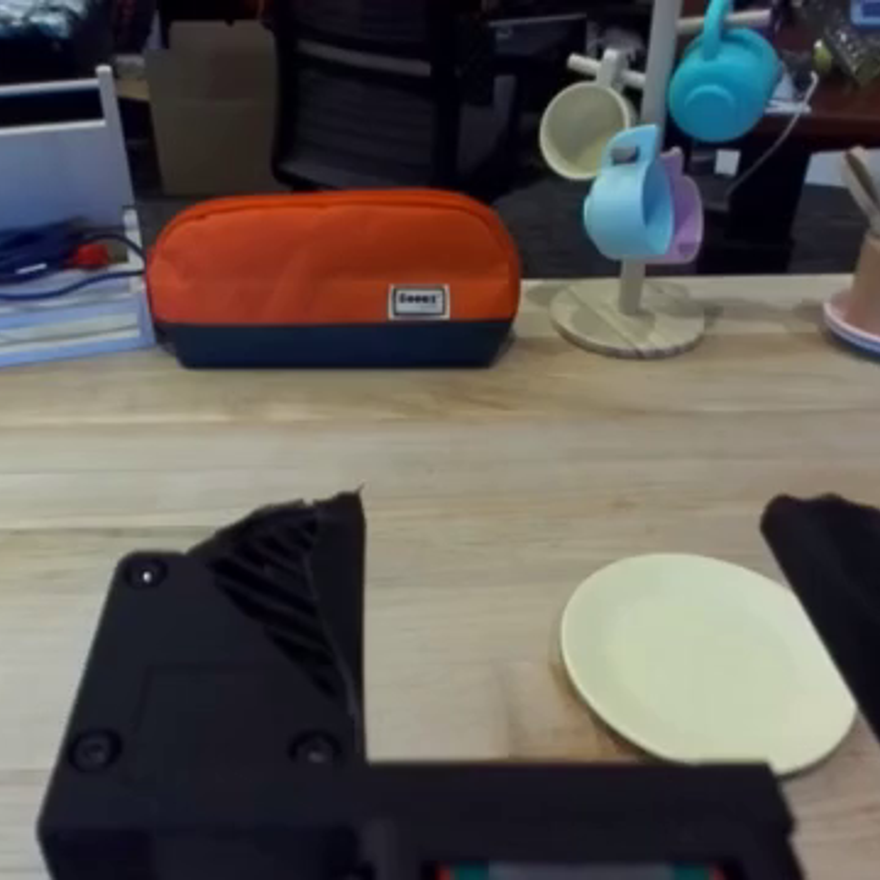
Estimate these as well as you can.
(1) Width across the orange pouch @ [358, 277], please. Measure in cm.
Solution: It's about 10.4 cm across.
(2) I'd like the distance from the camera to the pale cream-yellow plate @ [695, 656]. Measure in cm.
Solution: The camera is 37.0 cm from the pale cream-yellow plate @ [695, 656].
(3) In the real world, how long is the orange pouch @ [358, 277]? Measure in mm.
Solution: It comes to about 231 mm.
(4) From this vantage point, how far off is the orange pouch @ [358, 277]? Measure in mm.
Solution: Approximately 540 mm.
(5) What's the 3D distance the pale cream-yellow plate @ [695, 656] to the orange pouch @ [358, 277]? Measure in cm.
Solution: About 29.2 cm, straight-line.
